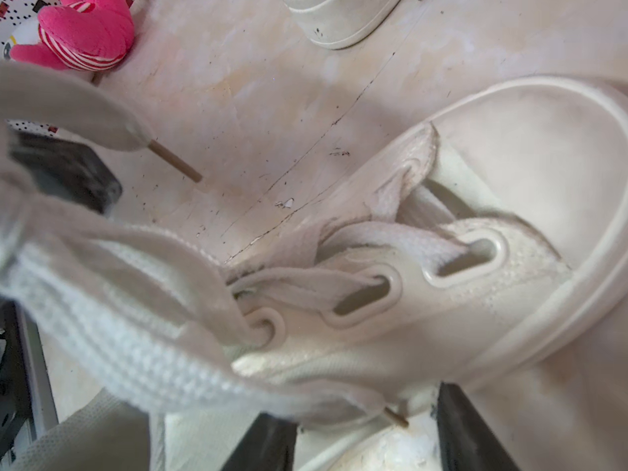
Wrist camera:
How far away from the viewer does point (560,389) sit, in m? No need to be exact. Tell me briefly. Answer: Maybe 0.11 meters.
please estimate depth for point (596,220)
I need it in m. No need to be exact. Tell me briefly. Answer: Around 0.08 meters.
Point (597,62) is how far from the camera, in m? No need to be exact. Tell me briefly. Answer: 0.13 meters from the camera.
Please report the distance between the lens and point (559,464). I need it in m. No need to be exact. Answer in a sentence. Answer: That's 0.11 meters.
